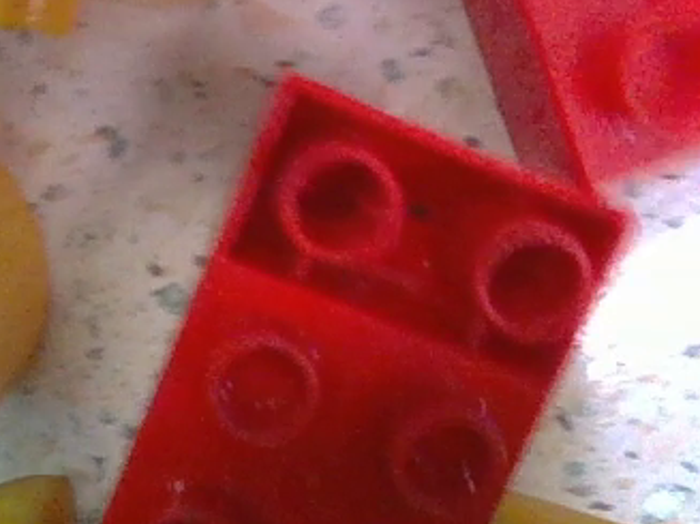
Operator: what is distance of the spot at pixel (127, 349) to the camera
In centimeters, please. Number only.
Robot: 9
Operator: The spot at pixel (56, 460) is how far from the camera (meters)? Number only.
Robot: 0.09
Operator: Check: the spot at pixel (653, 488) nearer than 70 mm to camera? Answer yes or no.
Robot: No.
